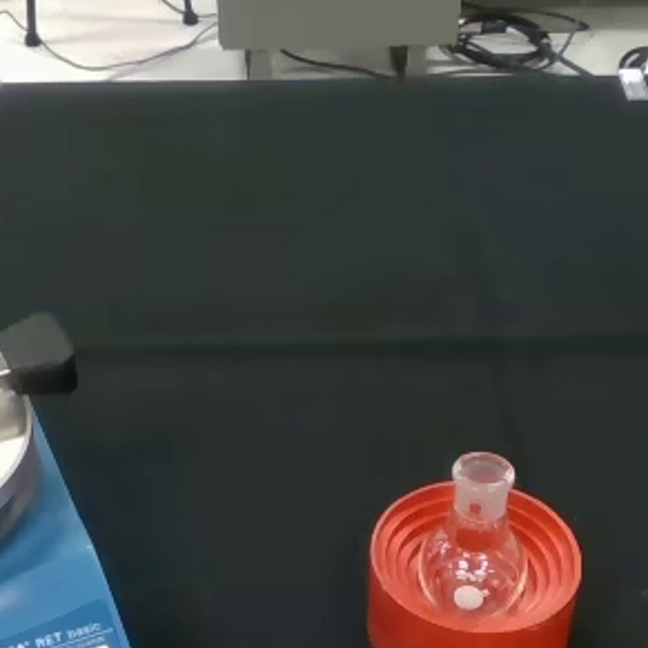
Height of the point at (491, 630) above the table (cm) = 5
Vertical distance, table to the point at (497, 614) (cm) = 4
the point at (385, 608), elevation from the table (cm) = 3
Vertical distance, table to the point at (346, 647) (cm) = 0
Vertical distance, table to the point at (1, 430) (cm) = 9
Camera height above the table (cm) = 50
